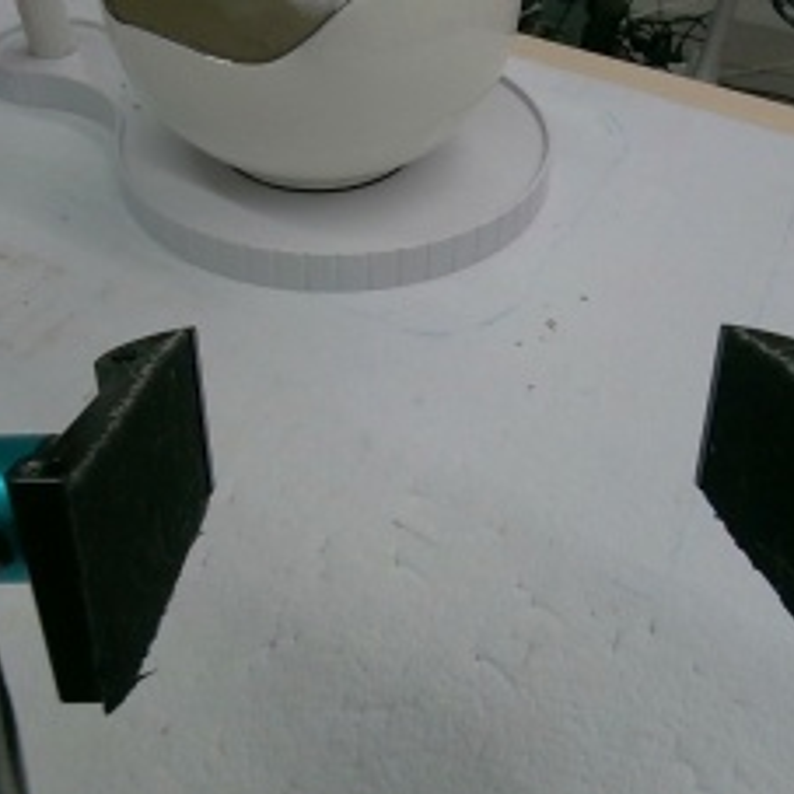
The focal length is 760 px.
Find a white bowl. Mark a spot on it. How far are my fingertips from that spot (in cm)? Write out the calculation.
Where the fingertips would meet: at (454, 463), depth ≈ 11.2 cm
White bowl: at (320, 117), depth ≈ 22.0 cm
Forward = object depth − fingertip depth = 22.0 − 11.2 = 10.8 cm
Right of the fingertips ≈ -3.0 cm
Down from the fingertips ≈ -9.4 cm
Total distance = √(forward² + right² + down²) = √(10.8² + (-3.0)² + (-9.4)²) = 14.6 cm
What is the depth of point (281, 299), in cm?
24.7
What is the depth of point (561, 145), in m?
0.318
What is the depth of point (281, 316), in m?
0.242
